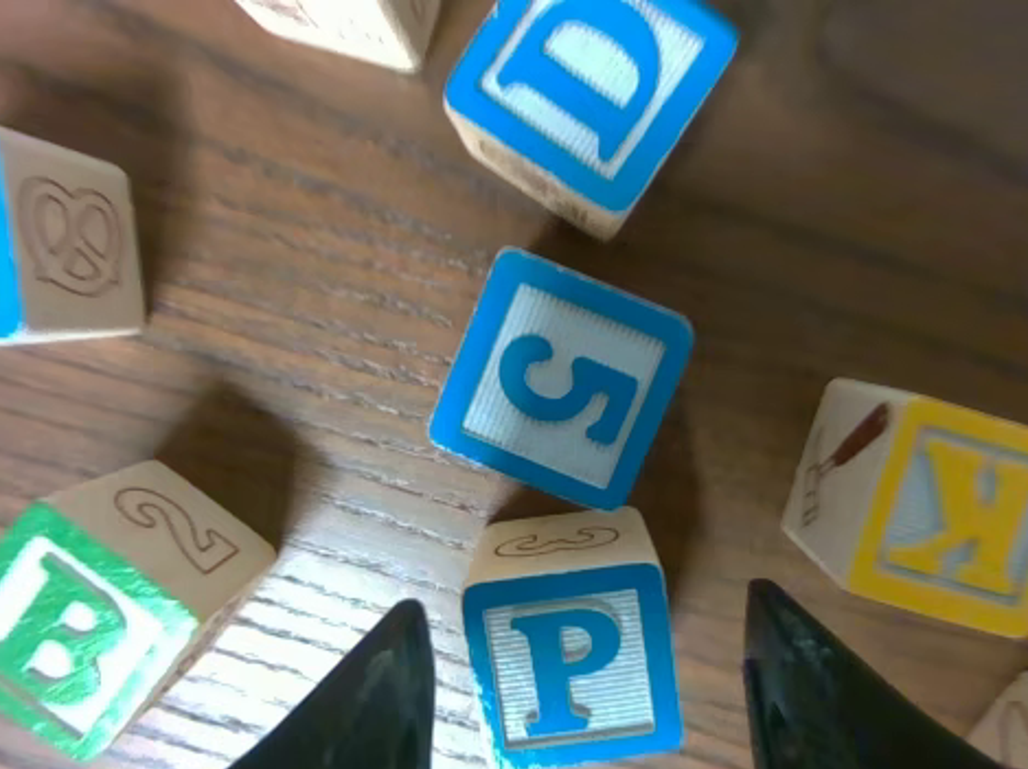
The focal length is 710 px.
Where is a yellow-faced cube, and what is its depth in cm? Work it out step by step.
Pixel: (937, 502)
Opposite edges: (905, 608), (964, 409)
Apparent size = sqrt((964 - 905)^2 + (608 - 409)^2) = 208 px
True size ≈ 3.0 cm
Depth = focal length * true size / apparent size = 710 * 3.0 / 208 = 10.2 cm
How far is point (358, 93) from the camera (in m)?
0.126
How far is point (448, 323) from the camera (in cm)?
13.0
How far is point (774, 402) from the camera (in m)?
0.131
